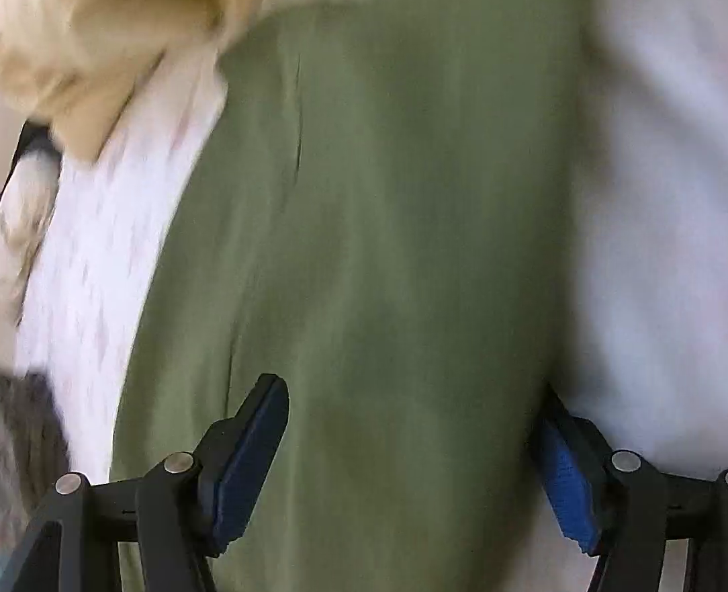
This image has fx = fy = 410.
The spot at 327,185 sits 6.3 inches from the camera.
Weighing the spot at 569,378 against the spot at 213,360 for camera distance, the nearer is the spot at 569,378.
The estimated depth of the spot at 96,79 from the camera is 15.6 inches.
